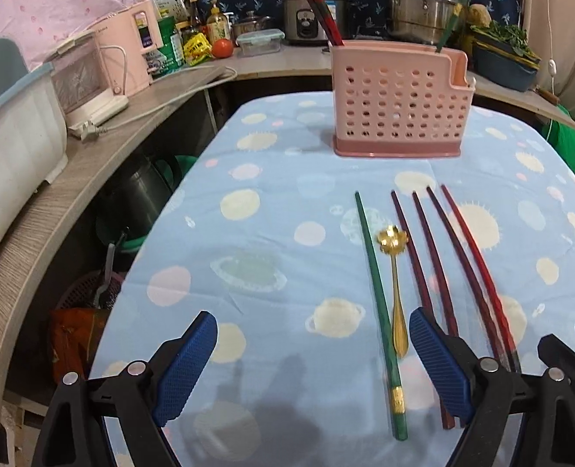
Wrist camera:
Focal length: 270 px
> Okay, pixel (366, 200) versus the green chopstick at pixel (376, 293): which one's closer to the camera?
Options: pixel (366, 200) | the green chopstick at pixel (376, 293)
the green chopstick at pixel (376, 293)
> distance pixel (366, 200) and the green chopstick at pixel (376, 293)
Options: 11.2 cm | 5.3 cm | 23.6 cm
11.2 cm
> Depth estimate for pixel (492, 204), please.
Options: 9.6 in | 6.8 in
9.6 in
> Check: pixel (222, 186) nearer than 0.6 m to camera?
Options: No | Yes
Yes
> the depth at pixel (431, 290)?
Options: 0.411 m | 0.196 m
0.196 m
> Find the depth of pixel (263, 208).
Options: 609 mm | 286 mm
286 mm
